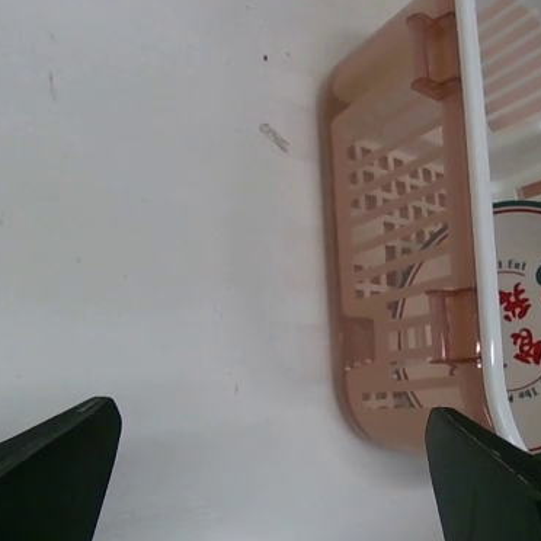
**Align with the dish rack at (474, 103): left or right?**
right

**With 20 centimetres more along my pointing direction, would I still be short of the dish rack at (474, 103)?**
yes

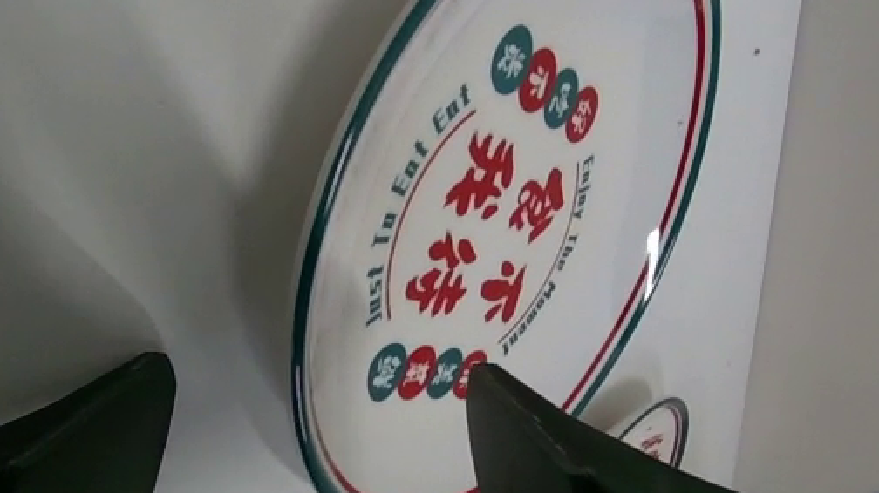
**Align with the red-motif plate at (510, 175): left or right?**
right

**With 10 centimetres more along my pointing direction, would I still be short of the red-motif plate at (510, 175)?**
no

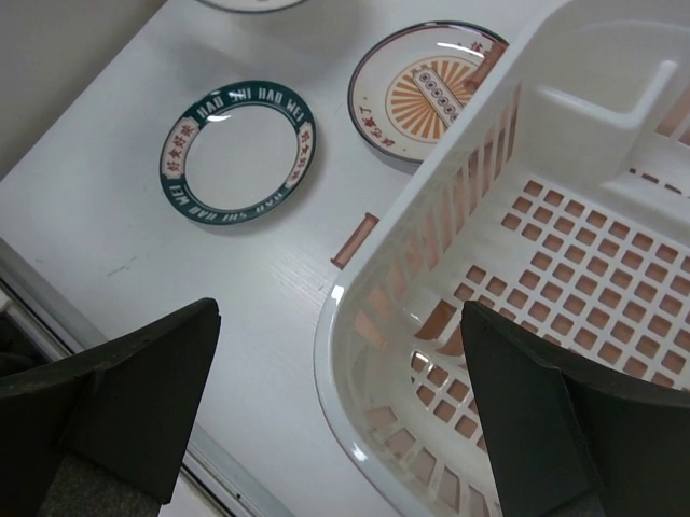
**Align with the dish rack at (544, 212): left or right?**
right

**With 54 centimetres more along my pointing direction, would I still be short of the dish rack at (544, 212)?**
no

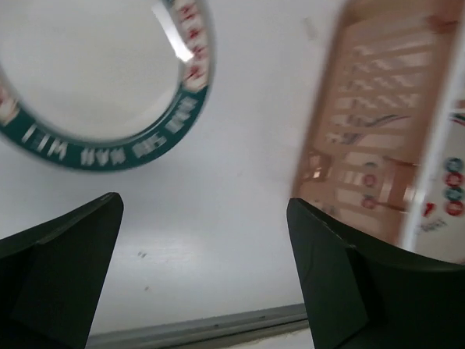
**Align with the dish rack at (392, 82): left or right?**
right

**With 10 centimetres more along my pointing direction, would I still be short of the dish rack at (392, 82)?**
yes

